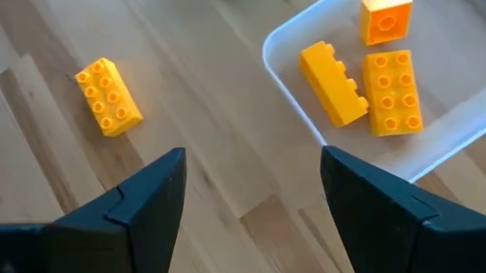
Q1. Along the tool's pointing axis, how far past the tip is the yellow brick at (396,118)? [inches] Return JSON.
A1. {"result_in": 4.6}

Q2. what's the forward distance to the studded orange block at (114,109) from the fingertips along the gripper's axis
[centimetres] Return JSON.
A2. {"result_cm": 15.3}

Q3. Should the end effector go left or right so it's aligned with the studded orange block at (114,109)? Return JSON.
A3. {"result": "left"}

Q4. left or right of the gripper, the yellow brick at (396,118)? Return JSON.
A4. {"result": "right"}

